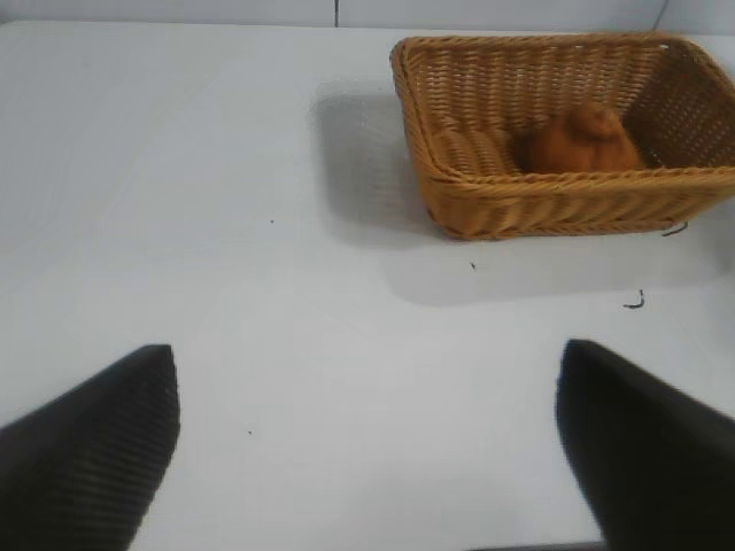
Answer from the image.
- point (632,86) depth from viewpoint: 55.2 centimetres
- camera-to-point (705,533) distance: 7.5 centimetres
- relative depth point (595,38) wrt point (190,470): 17.1 centimetres
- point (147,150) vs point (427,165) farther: point (147,150)
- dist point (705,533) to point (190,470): 33.1 centimetres
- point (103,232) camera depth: 46.1 centimetres
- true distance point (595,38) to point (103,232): 44.4 centimetres
